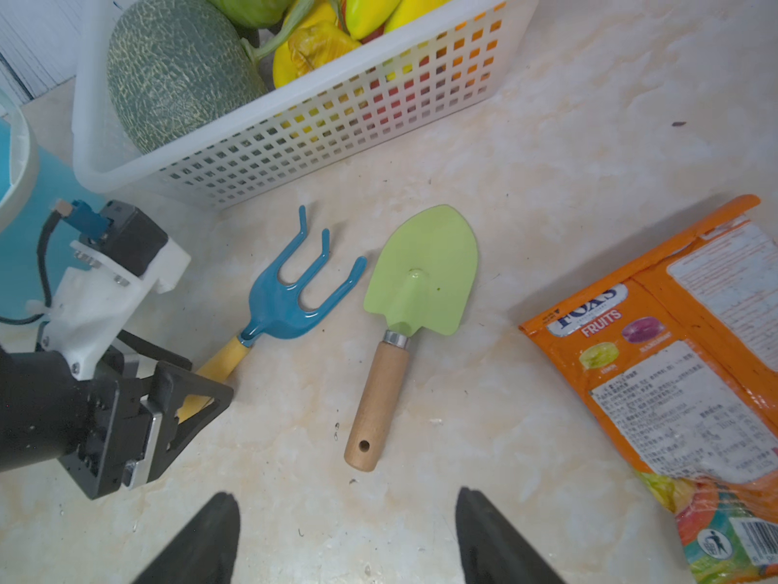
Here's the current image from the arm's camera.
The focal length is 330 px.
If the wrist camera were rolled a half turn about its viewing axis before the shot, which side of the crinkled orange packet near (696,328) would the trowel near (423,273) appear on, left or right?
Answer:
right
Relative to the blue fork near (291,303), which way, left or right in the camera view, is the gripper's sideways misalignment?
Answer:
right
Scanning the camera image from right to left, does the crinkled orange packet near (696,328) show up later than the gripper?
Answer:
no
